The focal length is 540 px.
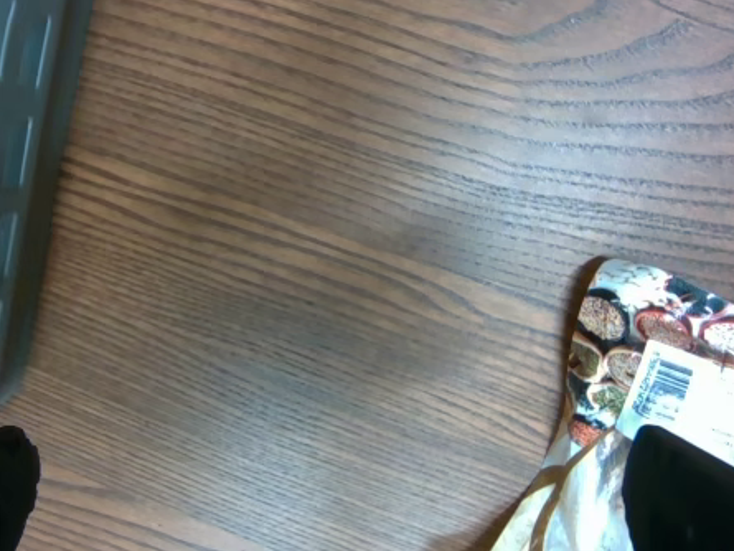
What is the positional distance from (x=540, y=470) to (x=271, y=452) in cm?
12.6

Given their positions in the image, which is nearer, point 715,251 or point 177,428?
point 715,251

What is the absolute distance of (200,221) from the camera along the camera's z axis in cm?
23.7

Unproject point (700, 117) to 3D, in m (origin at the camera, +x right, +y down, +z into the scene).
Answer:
(0.132, -0.063, 0.223)

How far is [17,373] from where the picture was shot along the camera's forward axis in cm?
24.7

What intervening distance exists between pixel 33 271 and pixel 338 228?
142 millimetres

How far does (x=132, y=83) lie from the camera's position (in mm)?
226

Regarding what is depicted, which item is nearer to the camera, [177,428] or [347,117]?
[347,117]

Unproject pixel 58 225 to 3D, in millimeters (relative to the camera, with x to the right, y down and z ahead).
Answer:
(-145, -24, 239)

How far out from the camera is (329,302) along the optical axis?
0.794 feet

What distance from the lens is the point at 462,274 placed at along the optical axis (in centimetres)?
23.8

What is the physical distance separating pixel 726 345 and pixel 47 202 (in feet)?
0.983

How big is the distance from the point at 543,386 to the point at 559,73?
133 millimetres

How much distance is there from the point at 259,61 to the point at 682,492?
0.698ft

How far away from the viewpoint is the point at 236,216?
0.774 ft

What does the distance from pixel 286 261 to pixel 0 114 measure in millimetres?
121

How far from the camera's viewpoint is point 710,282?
0.236 meters

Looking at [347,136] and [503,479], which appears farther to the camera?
[503,479]

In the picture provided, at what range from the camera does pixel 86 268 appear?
0.242m

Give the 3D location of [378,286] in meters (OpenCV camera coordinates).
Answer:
(0.004, 0.005, 0.240)

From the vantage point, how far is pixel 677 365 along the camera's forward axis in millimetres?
235
